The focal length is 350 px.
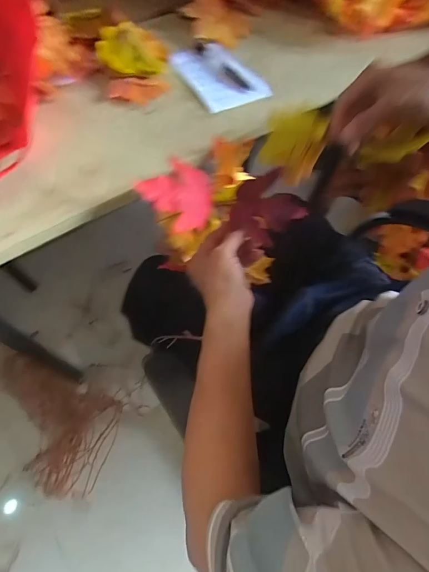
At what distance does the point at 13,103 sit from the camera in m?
0.40

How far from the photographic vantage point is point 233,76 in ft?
1.56

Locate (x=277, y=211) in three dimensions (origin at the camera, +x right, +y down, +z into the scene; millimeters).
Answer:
(77, -91, 423)

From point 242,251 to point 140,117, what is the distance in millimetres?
217

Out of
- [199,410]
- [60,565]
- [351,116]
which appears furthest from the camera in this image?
[60,565]

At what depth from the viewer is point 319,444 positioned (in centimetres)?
30.0

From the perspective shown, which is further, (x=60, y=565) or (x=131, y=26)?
(x=60, y=565)

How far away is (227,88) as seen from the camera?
0.47m

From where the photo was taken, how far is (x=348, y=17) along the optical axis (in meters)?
0.50

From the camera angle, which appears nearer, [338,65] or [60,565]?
[338,65]

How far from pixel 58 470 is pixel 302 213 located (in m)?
0.89

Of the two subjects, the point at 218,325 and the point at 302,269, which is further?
the point at 302,269

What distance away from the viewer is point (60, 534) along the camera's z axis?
863mm

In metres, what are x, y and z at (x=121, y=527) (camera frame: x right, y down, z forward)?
(-0.242, 0.627, 0.902)

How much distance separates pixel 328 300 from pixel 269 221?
0.19 metres

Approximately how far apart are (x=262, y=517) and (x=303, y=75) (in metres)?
0.55

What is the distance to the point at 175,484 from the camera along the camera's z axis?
3.136ft

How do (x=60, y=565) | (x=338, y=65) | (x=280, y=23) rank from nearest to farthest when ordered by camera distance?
1. (x=338, y=65)
2. (x=280, y=23)
3. (x=60, y=565)

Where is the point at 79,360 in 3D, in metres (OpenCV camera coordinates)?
(-0.436, 0.241, 1.118)

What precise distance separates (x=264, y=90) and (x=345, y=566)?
1.667ft

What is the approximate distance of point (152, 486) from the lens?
0.95m

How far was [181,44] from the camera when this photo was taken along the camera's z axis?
517 millimetres

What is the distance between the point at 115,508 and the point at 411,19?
1.21 m
